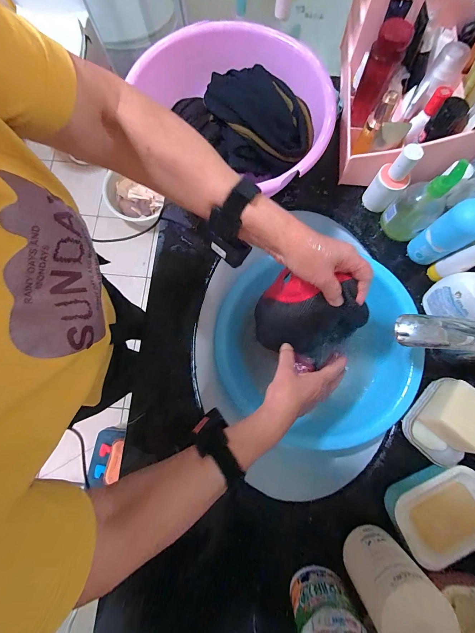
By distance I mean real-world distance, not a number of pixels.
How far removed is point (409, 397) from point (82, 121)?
0.533 metres

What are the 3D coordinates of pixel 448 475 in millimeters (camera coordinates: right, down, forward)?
(290, 218, 379)

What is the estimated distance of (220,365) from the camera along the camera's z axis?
0.501 meters

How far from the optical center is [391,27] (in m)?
0.361

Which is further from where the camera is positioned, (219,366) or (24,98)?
(219,366)

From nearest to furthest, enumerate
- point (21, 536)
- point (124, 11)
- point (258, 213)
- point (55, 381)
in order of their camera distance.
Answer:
point (21, 536)
point (55, 381)
point (258, 213)
point (124, 11)

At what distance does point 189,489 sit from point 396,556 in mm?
265

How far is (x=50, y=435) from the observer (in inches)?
8.15

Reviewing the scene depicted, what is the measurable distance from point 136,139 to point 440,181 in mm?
401

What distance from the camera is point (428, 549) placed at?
0.365 metres

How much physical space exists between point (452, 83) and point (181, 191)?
0.457 metres

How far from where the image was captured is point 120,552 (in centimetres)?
23.8

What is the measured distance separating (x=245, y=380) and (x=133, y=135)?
1.260 ft

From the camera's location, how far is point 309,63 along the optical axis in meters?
0.433

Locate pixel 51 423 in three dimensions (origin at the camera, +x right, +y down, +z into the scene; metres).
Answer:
(-0.138, 0.079, 0.209)

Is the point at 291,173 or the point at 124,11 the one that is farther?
the point at 124,11

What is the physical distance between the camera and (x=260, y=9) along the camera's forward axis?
1.582 feet

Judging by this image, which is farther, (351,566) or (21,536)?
(351,566)

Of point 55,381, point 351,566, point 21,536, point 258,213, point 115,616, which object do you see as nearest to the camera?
point 21,536

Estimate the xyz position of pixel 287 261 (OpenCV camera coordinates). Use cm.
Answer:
(5.3, -5.9, 28.8)

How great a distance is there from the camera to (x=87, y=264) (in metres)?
0.270

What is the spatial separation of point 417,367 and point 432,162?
1.102ft

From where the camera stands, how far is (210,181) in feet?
0.862
